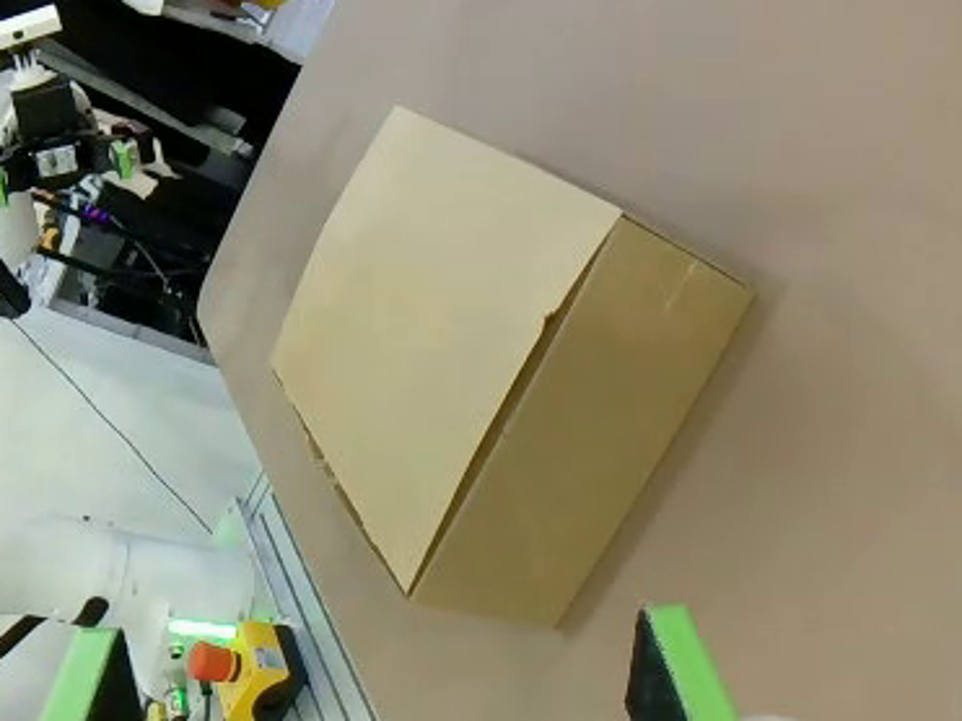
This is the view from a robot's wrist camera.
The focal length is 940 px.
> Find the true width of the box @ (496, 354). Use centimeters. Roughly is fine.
18
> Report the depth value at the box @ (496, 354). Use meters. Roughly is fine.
0.38
